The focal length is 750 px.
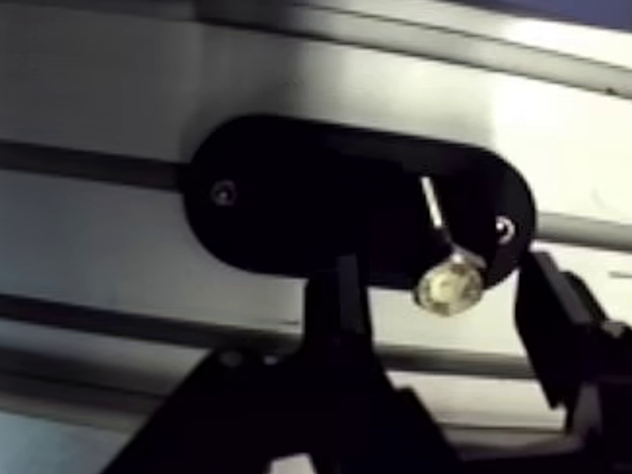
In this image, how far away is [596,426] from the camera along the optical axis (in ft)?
0.351

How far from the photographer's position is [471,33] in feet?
0.693

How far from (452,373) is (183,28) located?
0.460 feet

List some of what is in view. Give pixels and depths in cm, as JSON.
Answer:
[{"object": "black oval plate", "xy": [288, 197], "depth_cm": 21.1}]

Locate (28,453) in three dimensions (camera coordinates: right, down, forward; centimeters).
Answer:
(-9.5, 7.3, 22.8)

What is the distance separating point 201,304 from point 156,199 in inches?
1.41

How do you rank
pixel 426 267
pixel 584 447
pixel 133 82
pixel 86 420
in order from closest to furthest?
pixel 584 447
pixel 426 267
pixel 133 82
pixel 86 420

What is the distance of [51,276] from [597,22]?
0.172 m

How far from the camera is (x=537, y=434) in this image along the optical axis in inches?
10.04

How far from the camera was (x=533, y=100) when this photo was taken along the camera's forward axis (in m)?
0.216

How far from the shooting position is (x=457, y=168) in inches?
8.44

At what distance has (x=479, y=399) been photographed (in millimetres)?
248

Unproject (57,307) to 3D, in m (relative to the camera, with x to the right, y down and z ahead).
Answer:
(-0.083, 0.023, 0.231)

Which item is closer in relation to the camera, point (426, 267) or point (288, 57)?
point (426, 267)

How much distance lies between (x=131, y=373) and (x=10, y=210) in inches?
2.58

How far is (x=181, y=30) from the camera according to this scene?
203 millimetres

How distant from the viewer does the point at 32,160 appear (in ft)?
0.707

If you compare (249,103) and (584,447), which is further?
(249,103)
